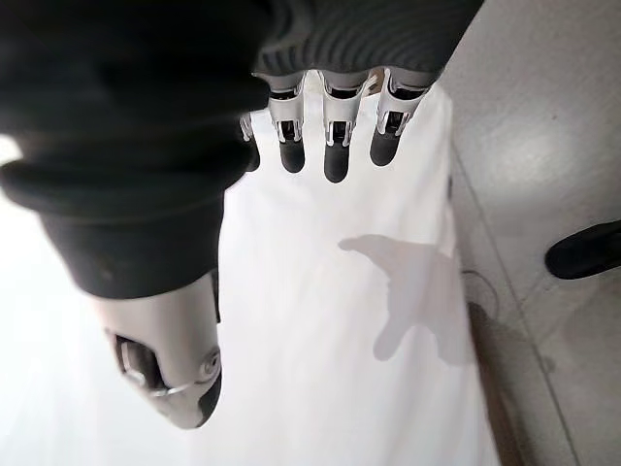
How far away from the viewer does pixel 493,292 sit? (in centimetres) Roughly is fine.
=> 58 centimeters
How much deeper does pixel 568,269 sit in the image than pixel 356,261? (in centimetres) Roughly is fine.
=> 21 centimeters
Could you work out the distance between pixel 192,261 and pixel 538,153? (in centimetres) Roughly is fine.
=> 74 centimeters
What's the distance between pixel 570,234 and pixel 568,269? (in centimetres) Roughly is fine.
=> 7 centimeters
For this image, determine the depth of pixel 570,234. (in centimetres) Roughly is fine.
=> 56 centimeters
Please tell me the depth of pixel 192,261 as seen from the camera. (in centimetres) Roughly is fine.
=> 6 centimeters
